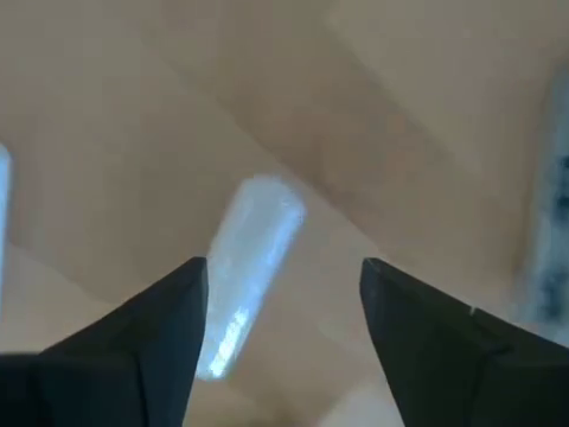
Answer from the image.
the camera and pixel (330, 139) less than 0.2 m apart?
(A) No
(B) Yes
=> (B) Yes
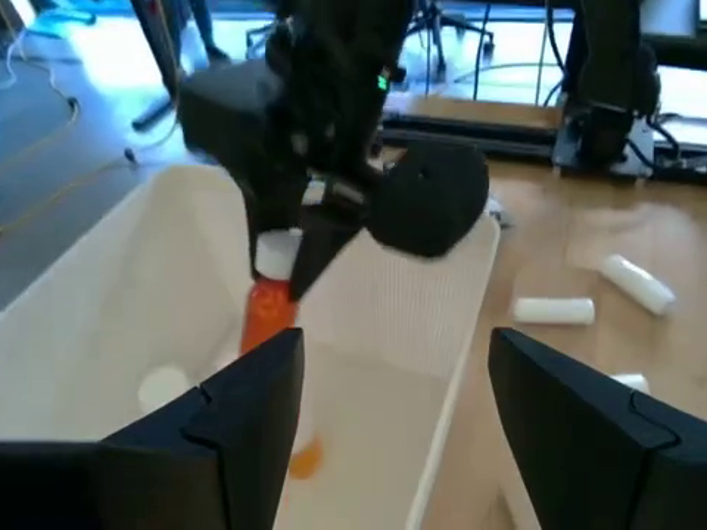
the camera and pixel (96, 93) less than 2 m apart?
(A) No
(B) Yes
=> (A) No
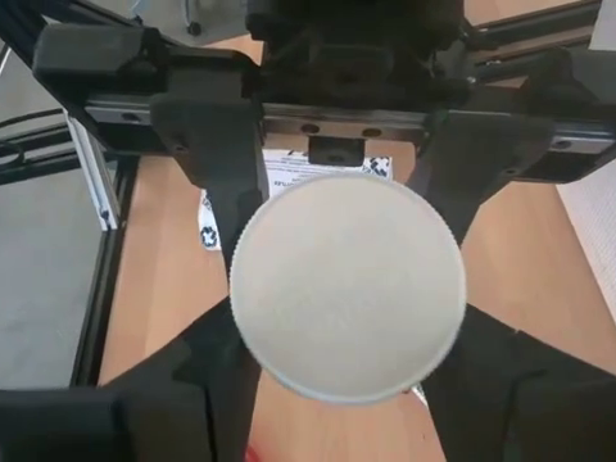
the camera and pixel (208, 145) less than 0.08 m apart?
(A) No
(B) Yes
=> (A) No
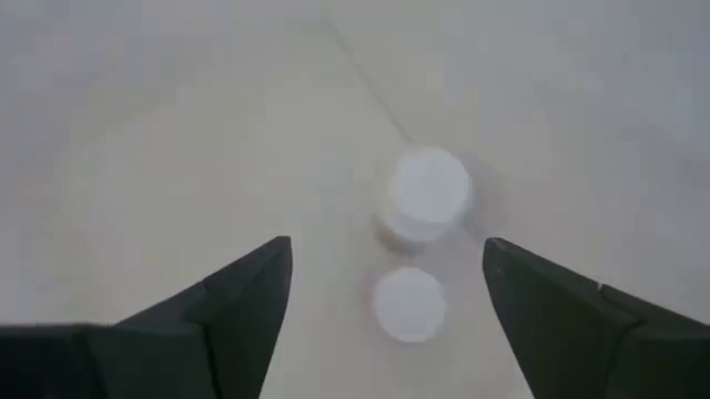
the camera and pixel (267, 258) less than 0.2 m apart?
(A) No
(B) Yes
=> (B) Yes
